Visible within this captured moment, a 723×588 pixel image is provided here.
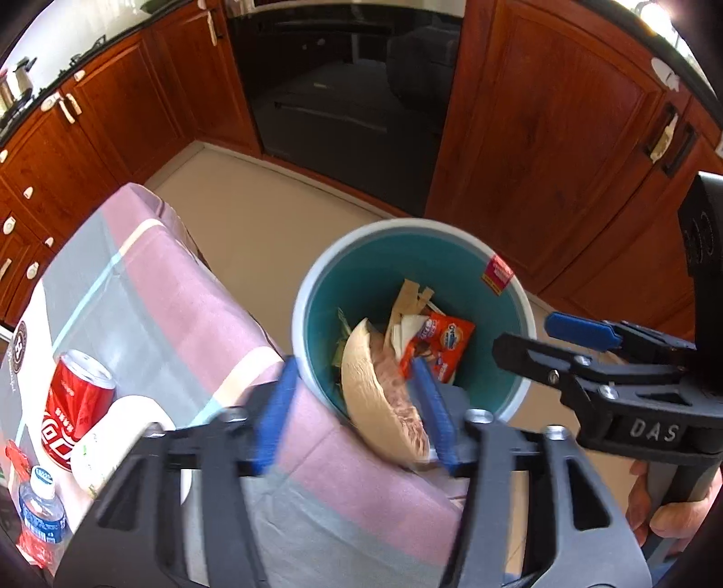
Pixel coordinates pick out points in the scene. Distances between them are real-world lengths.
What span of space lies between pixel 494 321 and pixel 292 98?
2.226ft

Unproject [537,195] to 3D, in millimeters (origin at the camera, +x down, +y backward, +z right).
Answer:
(-186, -417, 347)

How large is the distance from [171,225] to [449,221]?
59.6 centimetres

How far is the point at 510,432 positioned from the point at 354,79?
1.986 feet

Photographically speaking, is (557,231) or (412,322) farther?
(557,231)

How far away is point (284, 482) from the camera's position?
13.7 centimetres

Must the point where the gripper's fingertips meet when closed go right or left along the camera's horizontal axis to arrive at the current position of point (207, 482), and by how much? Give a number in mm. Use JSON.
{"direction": "left", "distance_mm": 33}

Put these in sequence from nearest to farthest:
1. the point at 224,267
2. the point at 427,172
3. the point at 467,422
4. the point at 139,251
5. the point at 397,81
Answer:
the point at 467,422
the point at 139,251
the point at 397,81
the point at 427,172
the point at 224,267

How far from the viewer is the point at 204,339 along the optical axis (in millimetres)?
178

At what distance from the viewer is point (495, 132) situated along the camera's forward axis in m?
0.376

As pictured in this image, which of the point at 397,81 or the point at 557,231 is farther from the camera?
the point at 557,231

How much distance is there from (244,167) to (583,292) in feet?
3.992

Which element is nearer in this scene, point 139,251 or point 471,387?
point 139,251

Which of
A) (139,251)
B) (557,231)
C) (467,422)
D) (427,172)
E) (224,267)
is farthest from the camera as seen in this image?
(224,267)

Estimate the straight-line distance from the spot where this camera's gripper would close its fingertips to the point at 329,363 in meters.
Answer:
0.250

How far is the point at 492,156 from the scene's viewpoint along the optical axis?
1.373 feet

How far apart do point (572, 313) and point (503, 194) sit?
0.388 m

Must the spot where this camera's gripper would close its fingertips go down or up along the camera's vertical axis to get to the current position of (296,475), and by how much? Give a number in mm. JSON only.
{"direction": "down", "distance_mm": 74}

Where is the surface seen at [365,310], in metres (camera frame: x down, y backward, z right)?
(0.023, -0.386, 0.017)

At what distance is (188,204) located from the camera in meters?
0.917

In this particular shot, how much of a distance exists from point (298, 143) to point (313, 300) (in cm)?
65.5

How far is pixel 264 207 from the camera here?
880mm

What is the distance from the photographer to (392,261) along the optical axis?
0.327 m

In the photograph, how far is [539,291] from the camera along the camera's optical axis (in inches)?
23.63

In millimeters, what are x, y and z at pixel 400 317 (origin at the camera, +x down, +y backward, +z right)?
(31, -366, 63)

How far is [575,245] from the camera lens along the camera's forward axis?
0.430 m

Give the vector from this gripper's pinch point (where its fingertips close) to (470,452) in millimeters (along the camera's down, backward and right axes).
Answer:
(8, 69, 32)
